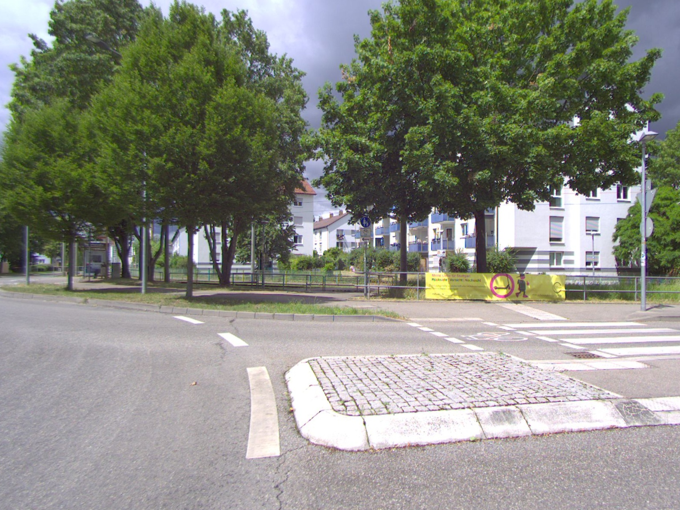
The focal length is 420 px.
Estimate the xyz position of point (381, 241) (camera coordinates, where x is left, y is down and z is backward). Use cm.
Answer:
(-611, -184, -6097)

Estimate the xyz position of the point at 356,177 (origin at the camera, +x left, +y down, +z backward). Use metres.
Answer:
(-0.69, -3.06, -17.48)

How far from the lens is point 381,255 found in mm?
49391

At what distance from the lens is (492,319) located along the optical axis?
428 inches

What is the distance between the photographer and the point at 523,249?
1301 inches

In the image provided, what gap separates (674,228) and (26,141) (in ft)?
119

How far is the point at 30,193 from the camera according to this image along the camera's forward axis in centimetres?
1501

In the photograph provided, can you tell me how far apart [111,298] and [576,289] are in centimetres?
1604

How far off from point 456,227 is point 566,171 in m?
26.0

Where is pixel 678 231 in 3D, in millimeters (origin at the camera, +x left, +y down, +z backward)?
(-23155, -1533, -27736)

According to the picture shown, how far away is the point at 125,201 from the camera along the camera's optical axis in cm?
1277

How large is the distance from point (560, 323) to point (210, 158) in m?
11.5

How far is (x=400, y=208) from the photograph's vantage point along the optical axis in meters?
20.5

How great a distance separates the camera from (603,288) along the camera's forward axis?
14771mm

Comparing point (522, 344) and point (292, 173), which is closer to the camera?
point (522, 344)

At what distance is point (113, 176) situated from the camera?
1227cm

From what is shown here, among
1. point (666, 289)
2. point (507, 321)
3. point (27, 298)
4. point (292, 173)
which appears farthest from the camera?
point (292, 173)

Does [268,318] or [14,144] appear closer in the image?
[268,318]

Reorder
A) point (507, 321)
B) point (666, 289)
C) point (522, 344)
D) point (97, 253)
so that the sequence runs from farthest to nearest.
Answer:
point (97, 253), point (666, 289), point (507, 321), point (522, 344)

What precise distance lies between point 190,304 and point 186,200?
9.41ft

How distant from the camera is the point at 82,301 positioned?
1371 cm

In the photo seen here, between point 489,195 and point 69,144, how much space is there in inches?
611

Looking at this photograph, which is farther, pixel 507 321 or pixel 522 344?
pixel 507 321
